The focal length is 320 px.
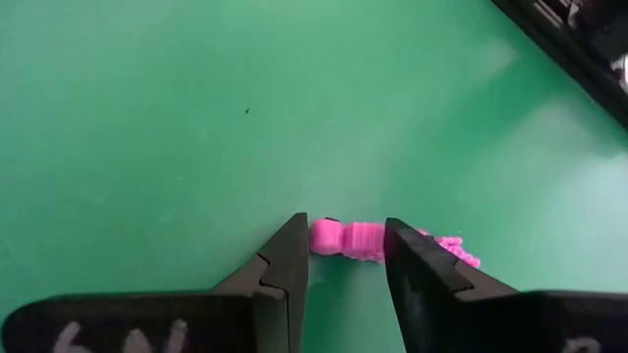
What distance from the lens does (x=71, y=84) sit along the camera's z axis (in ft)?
0.35

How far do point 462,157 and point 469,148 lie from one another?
0.41 inches

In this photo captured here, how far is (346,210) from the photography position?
133 mm

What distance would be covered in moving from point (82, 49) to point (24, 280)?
0.08m

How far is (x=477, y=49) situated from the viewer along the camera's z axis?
0.24 metres

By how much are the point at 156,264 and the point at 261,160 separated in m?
0.05

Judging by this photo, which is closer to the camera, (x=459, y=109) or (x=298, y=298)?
(x=298, y=298)

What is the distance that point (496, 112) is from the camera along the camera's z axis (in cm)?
21.2

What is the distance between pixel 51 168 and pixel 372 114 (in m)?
0.13

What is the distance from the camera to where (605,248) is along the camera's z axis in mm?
202

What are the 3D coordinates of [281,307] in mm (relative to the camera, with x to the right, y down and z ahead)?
(-7, 26, 62)

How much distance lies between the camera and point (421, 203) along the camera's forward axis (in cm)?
15.2

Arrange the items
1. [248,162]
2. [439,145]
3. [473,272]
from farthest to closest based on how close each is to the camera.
[439,145]
[248,162]
[473,272]

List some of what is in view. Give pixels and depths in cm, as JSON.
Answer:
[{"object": "small pink-purple trinket", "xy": [355, 241], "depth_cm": 11.1}]

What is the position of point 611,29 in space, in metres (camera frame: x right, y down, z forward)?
(0.237, -0.118, 0.253)

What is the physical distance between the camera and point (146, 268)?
0.312ft

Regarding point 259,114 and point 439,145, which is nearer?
point 259,114

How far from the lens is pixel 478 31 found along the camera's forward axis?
24.8cm
